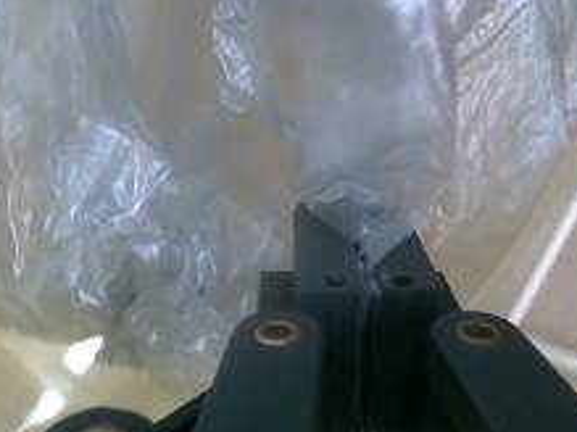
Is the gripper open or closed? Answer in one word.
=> Closed
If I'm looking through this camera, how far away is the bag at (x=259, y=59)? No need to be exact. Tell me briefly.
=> 11 cm or so.
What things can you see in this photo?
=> Clear crinkled plastic, a black gripper, a pale glossy surface
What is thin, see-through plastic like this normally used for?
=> It is normally used for wrapping or holding things.
